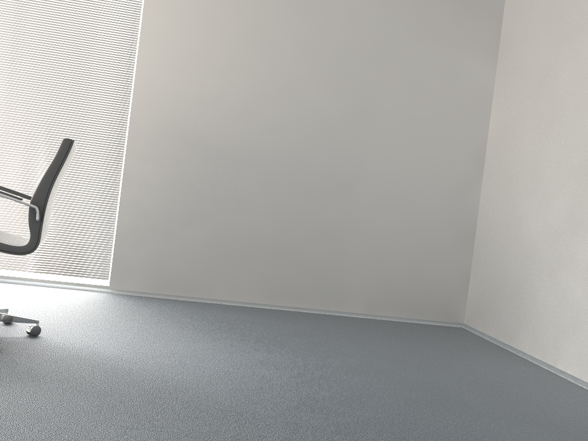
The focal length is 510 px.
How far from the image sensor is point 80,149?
4154 mm

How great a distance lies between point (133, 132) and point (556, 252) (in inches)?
130

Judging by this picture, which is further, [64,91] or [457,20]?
[457,20]

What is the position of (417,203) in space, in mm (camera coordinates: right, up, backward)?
(1094, 150, -4504)

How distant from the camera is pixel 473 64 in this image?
179 inches

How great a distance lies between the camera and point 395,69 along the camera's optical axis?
4443 mm

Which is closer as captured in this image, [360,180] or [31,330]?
[31,330]

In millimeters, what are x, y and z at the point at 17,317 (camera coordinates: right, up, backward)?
(-1454, -512, -2678)

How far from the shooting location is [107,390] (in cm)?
207

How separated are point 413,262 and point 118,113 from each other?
282 centimetres

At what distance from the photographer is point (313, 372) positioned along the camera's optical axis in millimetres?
2662

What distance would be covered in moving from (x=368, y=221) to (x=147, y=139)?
1.99 meters

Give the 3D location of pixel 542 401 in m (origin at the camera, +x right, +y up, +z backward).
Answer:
(1.30, -0.95, -2.66)

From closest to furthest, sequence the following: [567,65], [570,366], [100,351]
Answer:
[100,351]
[570,366]
[567,65]

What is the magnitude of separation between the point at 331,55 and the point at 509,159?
1.72 m

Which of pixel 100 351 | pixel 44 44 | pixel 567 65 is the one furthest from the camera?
pixel 44 44

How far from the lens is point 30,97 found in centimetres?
409

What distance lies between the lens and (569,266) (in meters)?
3.33

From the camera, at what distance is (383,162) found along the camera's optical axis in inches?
175

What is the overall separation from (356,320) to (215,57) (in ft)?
8.16

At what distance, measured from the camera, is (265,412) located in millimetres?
2053

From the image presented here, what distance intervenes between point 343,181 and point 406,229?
2.34 ft

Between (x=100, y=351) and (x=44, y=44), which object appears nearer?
(x=100, y=351)
